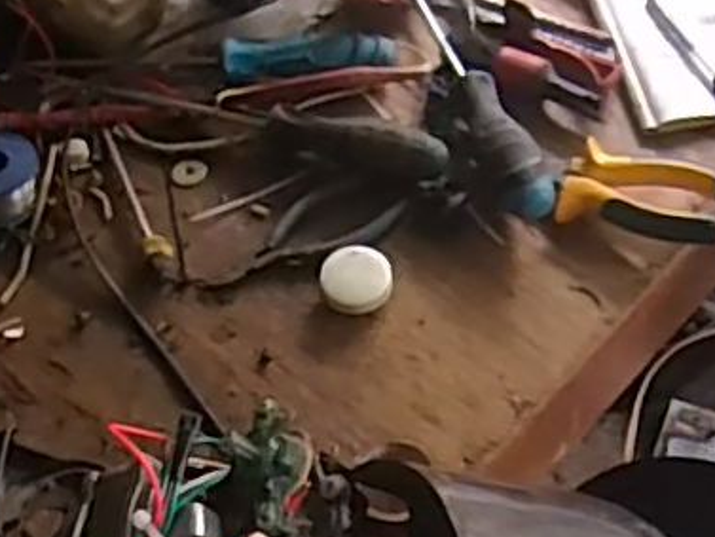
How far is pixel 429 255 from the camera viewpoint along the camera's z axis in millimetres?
641

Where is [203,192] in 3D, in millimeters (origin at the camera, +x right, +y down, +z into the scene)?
(-95, -47, 689)

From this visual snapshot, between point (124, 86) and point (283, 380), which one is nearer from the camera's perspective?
point (283, 380)

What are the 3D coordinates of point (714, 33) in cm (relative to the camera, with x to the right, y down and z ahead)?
(22.8, -15.0, 70.9)

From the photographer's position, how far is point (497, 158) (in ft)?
2.071

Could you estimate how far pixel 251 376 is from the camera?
0.602 meters

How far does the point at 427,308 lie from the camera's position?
0.621 metres

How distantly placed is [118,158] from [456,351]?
0.255 meters

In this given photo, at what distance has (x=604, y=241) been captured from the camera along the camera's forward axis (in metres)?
0.639

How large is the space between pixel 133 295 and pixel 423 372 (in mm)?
175

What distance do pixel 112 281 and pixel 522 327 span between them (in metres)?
0.237

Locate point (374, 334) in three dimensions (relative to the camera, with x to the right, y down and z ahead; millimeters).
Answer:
(10, 37, 614)

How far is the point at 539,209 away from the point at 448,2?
21.7 centimetres

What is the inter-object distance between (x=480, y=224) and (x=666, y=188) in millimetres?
113

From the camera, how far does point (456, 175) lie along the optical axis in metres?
0.662

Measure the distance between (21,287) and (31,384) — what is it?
67mm

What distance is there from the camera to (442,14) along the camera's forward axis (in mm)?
754

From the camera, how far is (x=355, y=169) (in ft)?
2.219

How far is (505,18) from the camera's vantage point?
2.411 ft
